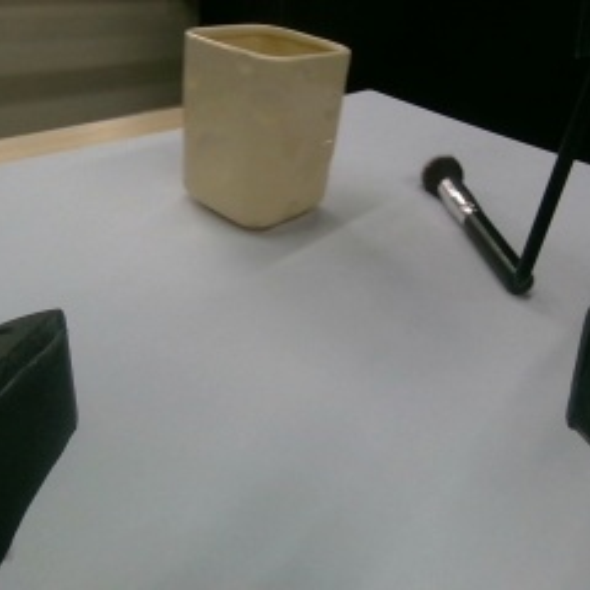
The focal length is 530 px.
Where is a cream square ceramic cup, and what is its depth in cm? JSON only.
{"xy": [264, 72], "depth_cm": 27.8}
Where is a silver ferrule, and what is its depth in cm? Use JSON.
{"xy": [456, 195], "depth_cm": 38.8}
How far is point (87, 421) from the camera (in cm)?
20.9
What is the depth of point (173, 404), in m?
0.220
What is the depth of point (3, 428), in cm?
7.1
